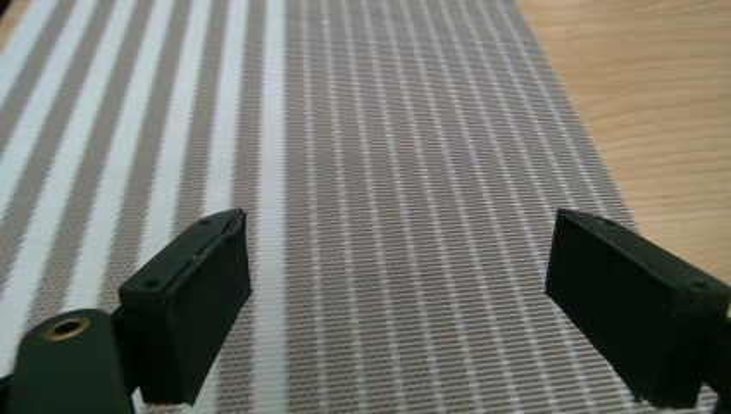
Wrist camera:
<question>Check which of the mat at 371,130 and the surface at 571,337 is farther from the camera.</question>
<answer>The mat at 371,130.</answer>
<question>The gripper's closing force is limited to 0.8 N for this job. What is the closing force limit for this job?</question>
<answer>The closing force limit is 0.8 N.</answer>
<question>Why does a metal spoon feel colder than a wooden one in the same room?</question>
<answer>Metal conducts heat away from your hand faster than wood does.</answer>
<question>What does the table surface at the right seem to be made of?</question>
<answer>Wood or wood-look laminate</answer>
<question>How far away from the viewer does the surface at 390,157 sit? No need to be exact.</question>
<answer>17 cm.</answer>
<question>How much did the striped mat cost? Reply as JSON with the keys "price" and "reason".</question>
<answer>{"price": null, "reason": "The photo can't show what the mat cost."}</answer>
<question>Checking: how far is the surface at 95,269 from my camera right now? No need to be exact.</question>
<answer>14 cm.</answer>
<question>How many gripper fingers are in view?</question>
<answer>Two fingers</answer>
<question>What distance separates the surface at 185,337 from the mat at 371,130? No need to be exact.</question>
<answer>14 cm.</answer>
